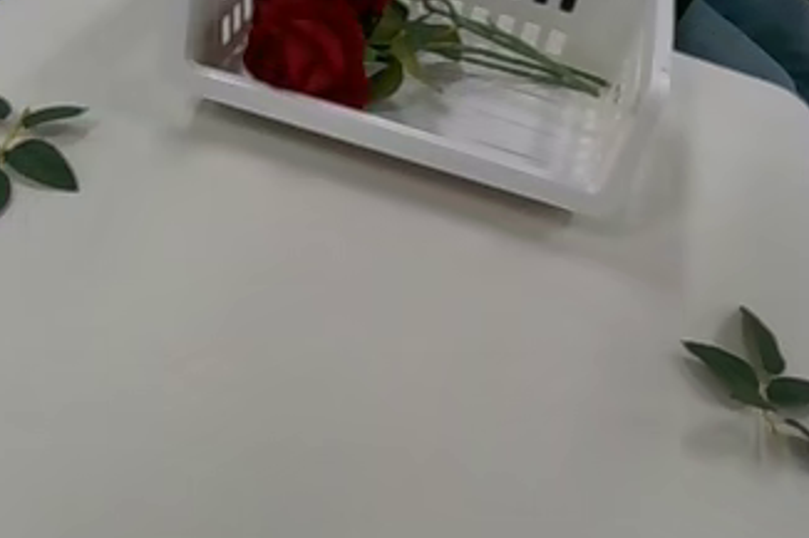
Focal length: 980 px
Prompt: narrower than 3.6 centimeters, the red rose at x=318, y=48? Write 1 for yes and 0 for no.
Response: 0

